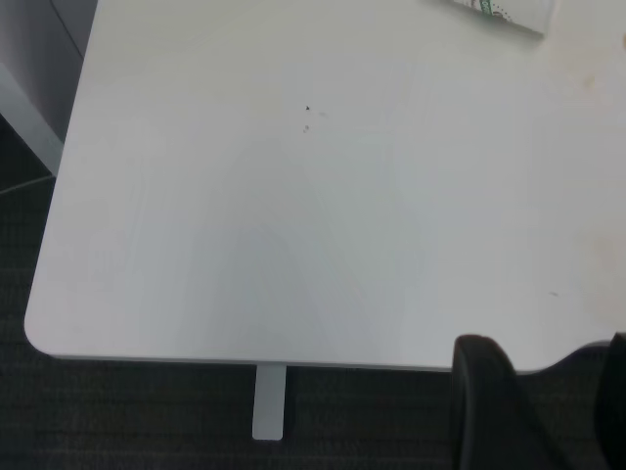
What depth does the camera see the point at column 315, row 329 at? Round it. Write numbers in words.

forty-seven centimetres

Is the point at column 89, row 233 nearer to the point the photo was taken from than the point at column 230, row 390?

yes

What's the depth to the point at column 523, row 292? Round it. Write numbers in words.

forty-eight centimetres

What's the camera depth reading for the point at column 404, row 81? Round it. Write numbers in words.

fifty-seven centimetres

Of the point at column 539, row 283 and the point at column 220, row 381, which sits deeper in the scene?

the point at column 220, row 381

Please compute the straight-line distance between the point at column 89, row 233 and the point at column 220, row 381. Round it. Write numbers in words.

seventy-eight centimetres

